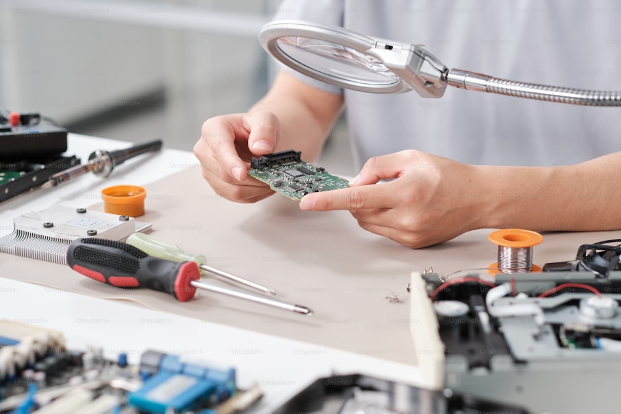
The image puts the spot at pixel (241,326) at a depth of 76.8 centimeters.
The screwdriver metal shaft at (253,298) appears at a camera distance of 77.7 centimeters.
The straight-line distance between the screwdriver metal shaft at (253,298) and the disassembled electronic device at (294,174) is 17.4 centimeters.
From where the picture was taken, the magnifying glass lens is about 80.3 centimeters away.
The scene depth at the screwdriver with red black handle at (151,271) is 79.6 centimeters.
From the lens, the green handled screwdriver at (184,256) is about 84.2 centimeters away.
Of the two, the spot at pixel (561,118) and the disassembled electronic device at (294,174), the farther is the spot at pixel (561,118).
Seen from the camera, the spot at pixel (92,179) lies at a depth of 110.1 centimeters.
